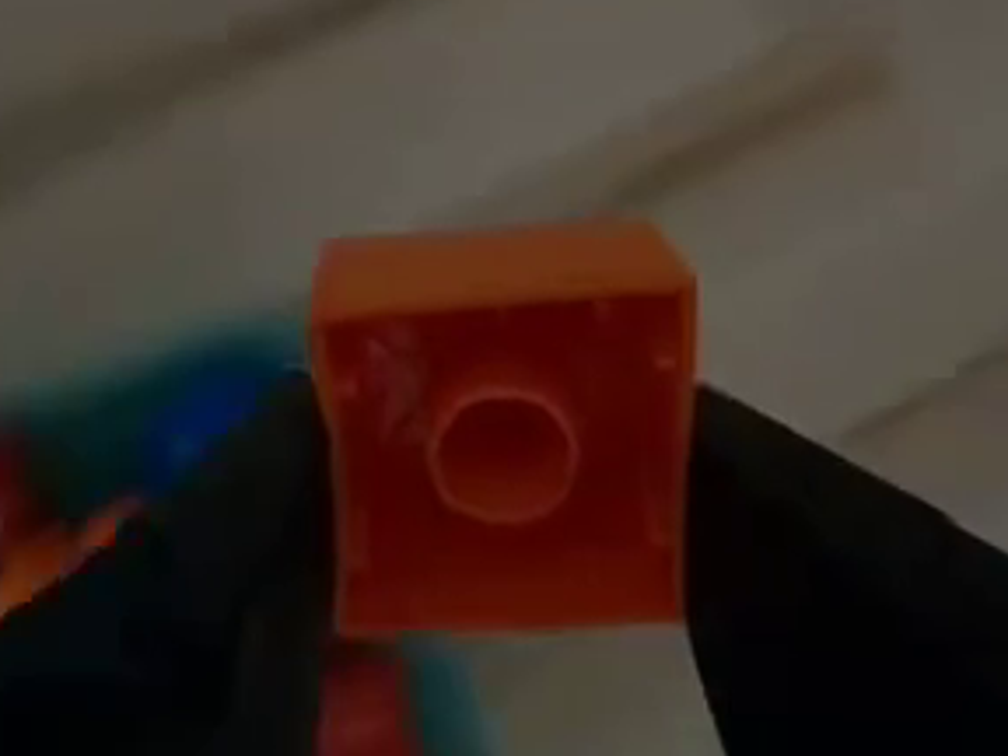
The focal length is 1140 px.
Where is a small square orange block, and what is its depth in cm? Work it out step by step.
Position in the image: (498, 428)
Endpoints: (498, 233), (520, 628)
Size in pixels = sqrt((520 - 498)^2 + (628 - 233)^2) = 396 px
Physical size ≈ 3.3 cm
Depth = focal length * physical size / size in pixels = 1140 * 3.3 / 396 = 9.5 cm
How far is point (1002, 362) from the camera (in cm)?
28.5
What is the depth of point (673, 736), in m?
0.274
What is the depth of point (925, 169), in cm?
27.9
